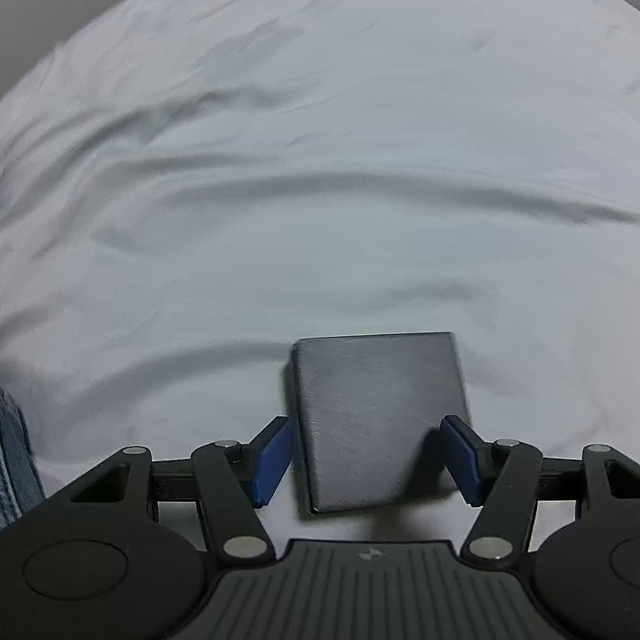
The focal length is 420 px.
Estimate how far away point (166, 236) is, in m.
0.18
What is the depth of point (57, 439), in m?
0.14
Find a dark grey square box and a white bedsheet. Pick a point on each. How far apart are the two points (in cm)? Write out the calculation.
Dark grey square box: at (359, 451), depth ≈ 14.2 cm
White bedsheet: at (281, 147), depth ≈ 20.6 cm
Offset in the image plane ≈ 14.6 cm
Depth offset = 20.6 - 14.2 = 6.4 cm
Straight-line distance = sqrt(offset in the image plane^2 + depth offset^2) = sqrt(14.6^2 + 6.4^2) = 15.9 cm
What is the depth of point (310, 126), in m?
0.21
